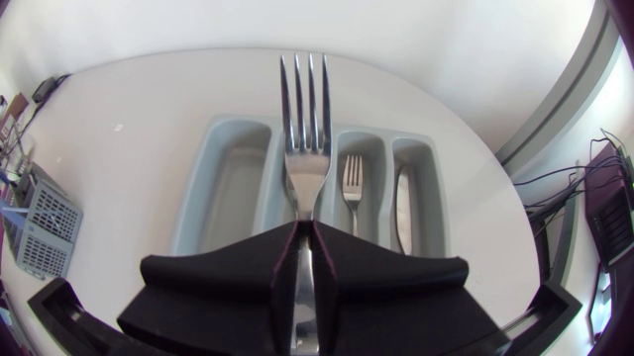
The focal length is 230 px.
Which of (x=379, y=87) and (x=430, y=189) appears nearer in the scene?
(x=430, y=189)

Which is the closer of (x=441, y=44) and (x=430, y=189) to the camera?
(x=430, y=189)

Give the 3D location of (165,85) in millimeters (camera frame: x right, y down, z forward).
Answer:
(-302, -173, 388)

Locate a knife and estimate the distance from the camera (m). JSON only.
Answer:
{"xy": [405, 204], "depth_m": 0.267}

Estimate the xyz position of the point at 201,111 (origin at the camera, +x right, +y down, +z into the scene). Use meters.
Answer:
(-0.181, -0.095, 0.347)

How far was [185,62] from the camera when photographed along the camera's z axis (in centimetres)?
43.0

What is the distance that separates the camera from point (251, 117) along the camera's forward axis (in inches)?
10.24

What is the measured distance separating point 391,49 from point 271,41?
0.269 meters

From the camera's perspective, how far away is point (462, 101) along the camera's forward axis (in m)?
0.483

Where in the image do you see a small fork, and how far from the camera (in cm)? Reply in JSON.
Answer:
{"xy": [353, 182], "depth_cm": 27.2}

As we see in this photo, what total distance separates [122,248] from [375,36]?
0.589 metres

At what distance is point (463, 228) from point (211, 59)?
0.572 m

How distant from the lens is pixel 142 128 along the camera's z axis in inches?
12.86

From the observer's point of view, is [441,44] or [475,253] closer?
[475,253]

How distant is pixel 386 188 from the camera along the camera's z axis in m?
0.233

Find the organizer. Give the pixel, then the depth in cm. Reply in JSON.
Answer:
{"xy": [227, 188], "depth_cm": 27.3}

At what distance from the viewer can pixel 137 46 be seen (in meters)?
0.454

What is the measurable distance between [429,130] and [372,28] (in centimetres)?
23.9

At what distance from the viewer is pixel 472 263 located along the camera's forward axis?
22.7cm

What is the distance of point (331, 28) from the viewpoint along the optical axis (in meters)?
0.407
